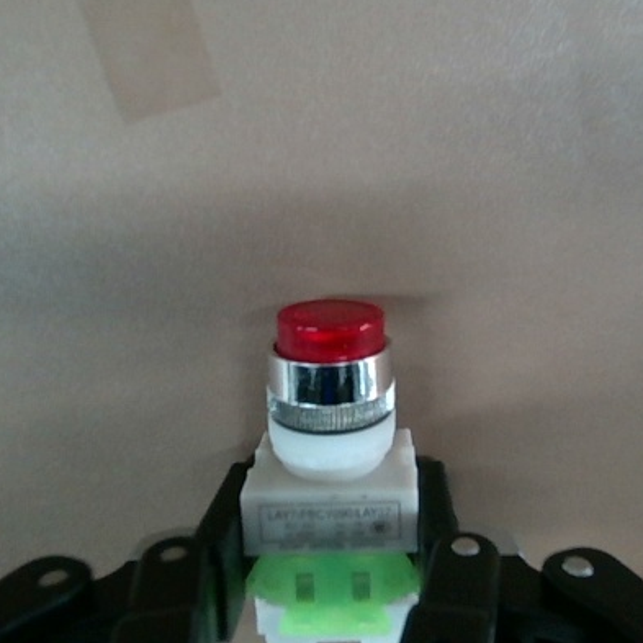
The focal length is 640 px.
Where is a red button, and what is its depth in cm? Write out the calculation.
Position in the image: (331, 329)
Edges: (278, 331), (383, 331)
Apparent span = 383 - 278 = 105 px
True span ≈ 2.2 cm
Distance from the camera = focal length · true span / apparent span = 640 · 2.2 / 105 = 13.4 cm
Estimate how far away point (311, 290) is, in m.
0.148
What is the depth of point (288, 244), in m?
0.146
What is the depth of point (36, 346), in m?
0.149
